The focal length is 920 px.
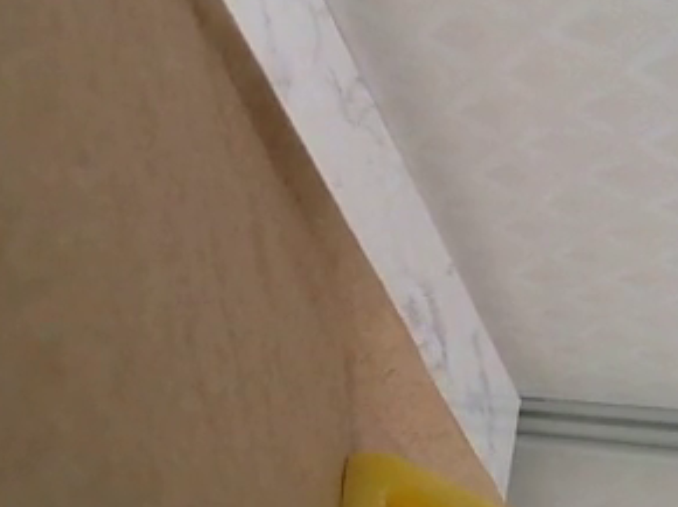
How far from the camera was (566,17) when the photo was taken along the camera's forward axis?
1.504 feet

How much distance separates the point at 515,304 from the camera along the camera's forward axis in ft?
2.439

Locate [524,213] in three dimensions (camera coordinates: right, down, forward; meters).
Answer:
(0.126, -0.027, 0.625)

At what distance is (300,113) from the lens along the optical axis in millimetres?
431

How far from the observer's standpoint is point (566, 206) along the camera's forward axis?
0.606 meters

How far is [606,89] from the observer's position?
0.497 metres

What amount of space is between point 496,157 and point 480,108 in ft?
0.159

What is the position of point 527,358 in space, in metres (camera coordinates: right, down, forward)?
(0.166, 0.092, 0.817)

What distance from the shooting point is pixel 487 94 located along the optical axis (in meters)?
0.526

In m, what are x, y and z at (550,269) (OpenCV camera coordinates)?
(0.156, 0.012, 0.682)

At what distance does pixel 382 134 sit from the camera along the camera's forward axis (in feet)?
1.722

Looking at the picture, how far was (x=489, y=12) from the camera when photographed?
469 mm

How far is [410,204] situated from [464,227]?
0.091 metres

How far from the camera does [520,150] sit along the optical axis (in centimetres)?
56.4
